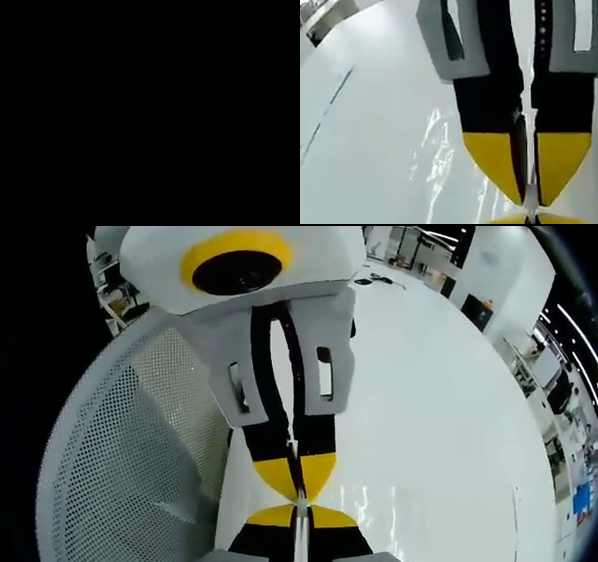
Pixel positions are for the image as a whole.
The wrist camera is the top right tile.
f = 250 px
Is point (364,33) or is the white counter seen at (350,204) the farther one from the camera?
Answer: point (364,33)
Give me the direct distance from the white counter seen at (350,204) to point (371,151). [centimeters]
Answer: around 8.5cm
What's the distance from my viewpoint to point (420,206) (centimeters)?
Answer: around 25.3cm
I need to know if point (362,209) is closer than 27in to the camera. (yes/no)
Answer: yes
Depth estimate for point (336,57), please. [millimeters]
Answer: around 766mm
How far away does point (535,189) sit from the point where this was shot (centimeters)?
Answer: around 11.5cm
